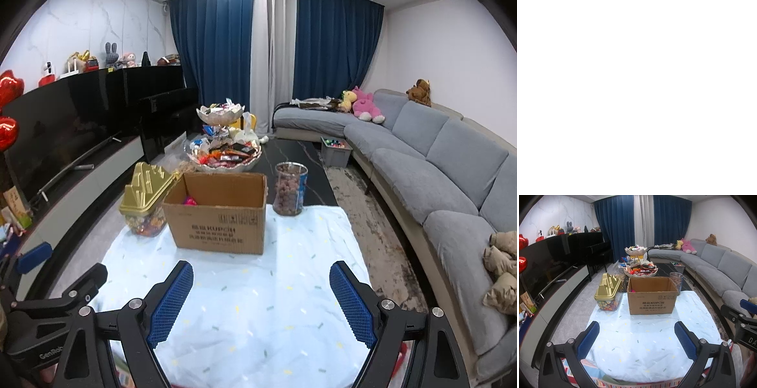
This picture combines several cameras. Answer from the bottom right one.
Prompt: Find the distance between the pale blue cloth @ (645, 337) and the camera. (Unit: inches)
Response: approx. 14.8 in

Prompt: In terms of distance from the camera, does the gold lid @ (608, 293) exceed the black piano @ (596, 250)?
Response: no

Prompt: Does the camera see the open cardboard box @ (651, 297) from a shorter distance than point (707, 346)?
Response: no

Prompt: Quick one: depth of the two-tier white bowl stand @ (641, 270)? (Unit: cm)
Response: approx. 68.0 cm

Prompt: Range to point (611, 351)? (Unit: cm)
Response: approx. 32.1 cm

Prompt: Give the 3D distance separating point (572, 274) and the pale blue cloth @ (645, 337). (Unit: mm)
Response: approx. 1472 mm

